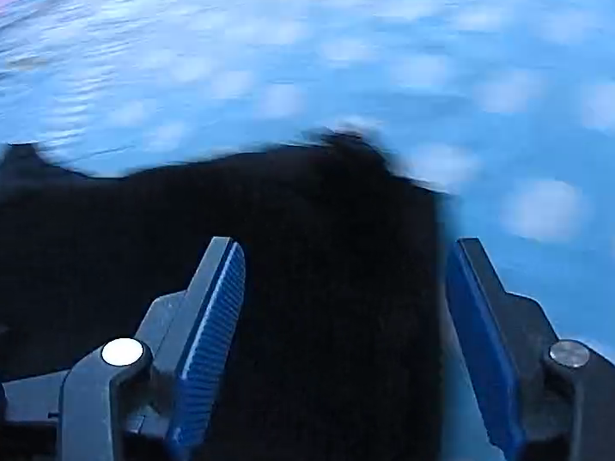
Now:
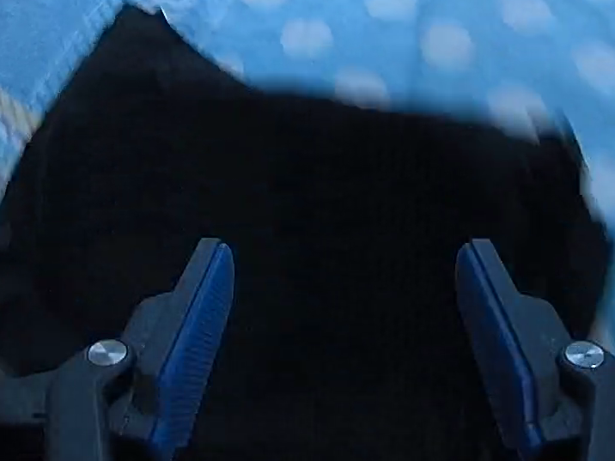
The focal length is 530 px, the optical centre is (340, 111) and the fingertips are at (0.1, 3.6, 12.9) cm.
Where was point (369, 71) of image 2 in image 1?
[219, 143]
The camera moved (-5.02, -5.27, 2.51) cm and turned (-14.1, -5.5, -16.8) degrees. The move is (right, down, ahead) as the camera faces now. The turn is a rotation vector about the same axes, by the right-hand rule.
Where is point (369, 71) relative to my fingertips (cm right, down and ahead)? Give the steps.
In image 1: (219, 143)
Lens distortion: small
With the camera's turn undone = (219, 143) rotated by (14.1, 5.5, 16.8) degrees = (284, -16)
Parallax in y = -16 - 71 = -87 px
Pixels from centre = -16 - 111 = -127 px
Depth = (focal length · move down - pixels from centre · move ahead) / parallax = (530 · (-5.27) - (-127) · 2.51) / (-87) = (-2793.1 - (-318.77)) / (-87) = -2474.33 / (-87) = 28.4 cm
Right of the camera = (x - centre x) · depth / focal length = (369 - 340) · 28.4 / 530 = 1.6 cm
Down from the camera = (y - centre y) · depth / focal length = (71 - 111) · 28.4 / 530 = -2.1 cm
From the fingertips = (right, down, depth) - fingertips = (1.6, -2.1, 28.4) - (0.1, 3.6, 12.9) = (1.5, -5.7, 15.5) cm
Between the fingers? no
